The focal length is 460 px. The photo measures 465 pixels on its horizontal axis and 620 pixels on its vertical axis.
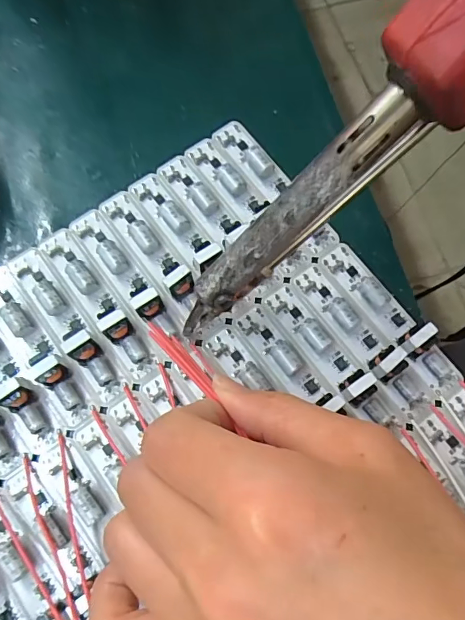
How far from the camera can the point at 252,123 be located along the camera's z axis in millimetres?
220

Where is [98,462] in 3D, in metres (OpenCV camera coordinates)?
(-0.050, 0.058, 0.168)

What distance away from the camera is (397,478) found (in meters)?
0.110

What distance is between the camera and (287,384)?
178 mm

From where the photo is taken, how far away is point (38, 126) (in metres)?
0.226

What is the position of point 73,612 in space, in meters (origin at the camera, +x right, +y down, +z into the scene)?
(-0.051, 0.097, 0.139)

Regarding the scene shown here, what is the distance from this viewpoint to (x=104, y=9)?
25.2 cm

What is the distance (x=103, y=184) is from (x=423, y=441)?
0.173 m

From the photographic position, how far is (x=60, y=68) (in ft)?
0.785

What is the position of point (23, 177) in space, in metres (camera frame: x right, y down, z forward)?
(-0.094, -0.058, 0.215)

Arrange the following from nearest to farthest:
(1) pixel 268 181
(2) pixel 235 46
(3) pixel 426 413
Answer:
(3) pixel 426 413 < (1) pixel 268 181 < (2) pixel 235 46

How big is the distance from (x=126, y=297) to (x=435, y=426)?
0.438 feet

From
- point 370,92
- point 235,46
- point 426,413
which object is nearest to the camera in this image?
point 426,413

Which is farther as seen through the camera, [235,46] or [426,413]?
[235,46]

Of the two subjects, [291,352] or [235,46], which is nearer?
[291,352]

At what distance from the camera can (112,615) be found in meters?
0.117

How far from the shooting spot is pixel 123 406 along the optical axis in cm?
17.5

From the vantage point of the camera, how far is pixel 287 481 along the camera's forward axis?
94 mm

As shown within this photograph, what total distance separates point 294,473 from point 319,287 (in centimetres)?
10.7

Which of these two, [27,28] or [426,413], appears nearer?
[426,413]

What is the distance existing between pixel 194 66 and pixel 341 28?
1.249 m

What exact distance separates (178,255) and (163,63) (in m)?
0.109

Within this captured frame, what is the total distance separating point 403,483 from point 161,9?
0.253 meters
